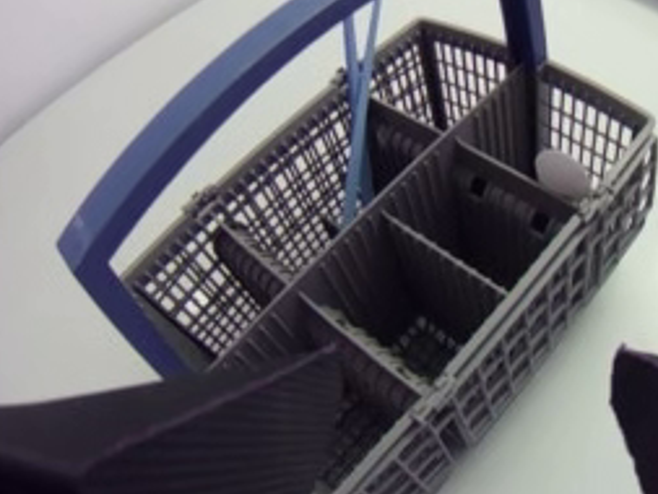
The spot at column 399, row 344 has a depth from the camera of 12.7in.
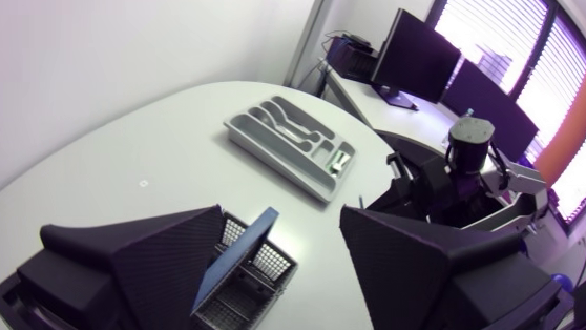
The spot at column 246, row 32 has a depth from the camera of 34.3in.
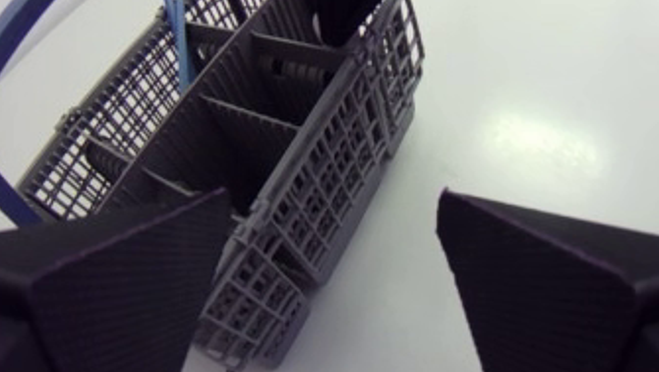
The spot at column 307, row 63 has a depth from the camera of 9.4in.
